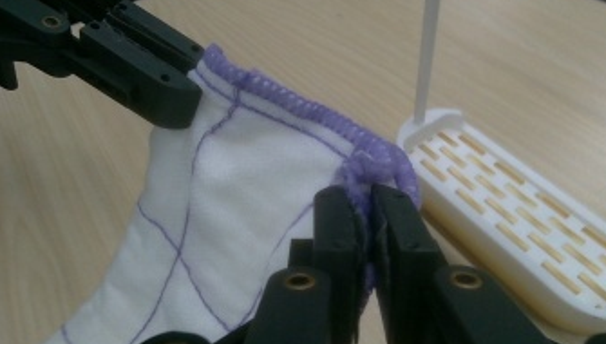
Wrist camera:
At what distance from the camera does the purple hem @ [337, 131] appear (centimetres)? approx. 10.7 centimetres
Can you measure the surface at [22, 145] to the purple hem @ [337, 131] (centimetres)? approx. 32.5 centimetres
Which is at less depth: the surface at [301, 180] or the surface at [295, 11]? the surface at [301, 180]
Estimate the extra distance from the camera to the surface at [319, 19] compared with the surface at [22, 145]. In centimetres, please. approx. 7.6 centimetres
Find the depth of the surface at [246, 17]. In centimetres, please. approx. 42.1 centimetres
